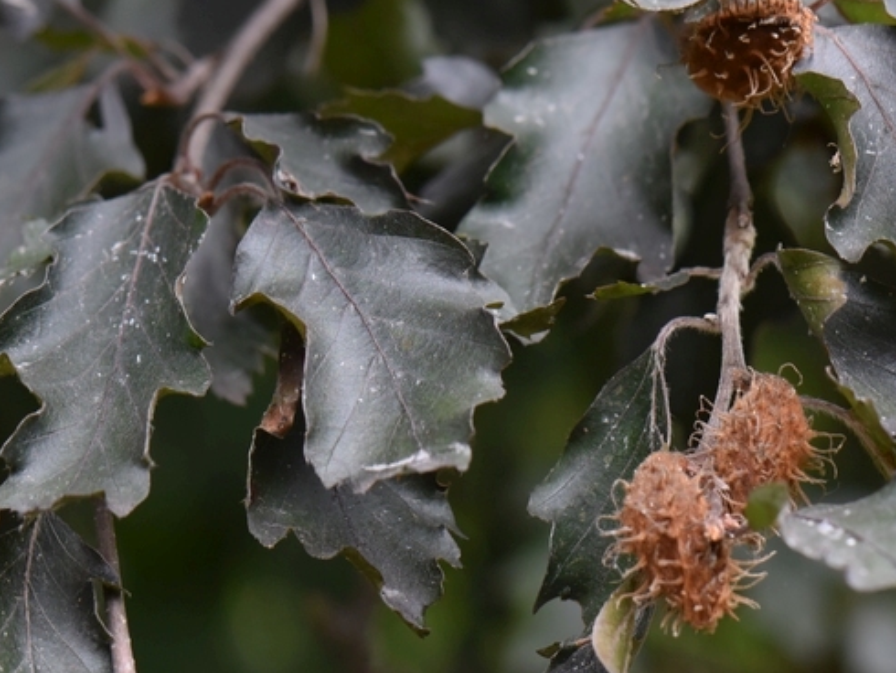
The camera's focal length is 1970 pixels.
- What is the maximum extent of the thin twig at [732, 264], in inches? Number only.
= 2
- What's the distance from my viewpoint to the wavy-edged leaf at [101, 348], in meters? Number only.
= 0.29
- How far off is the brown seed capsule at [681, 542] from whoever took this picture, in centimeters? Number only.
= 26
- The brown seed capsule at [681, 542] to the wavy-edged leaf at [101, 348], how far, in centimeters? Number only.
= 9
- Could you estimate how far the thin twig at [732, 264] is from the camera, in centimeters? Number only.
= 29
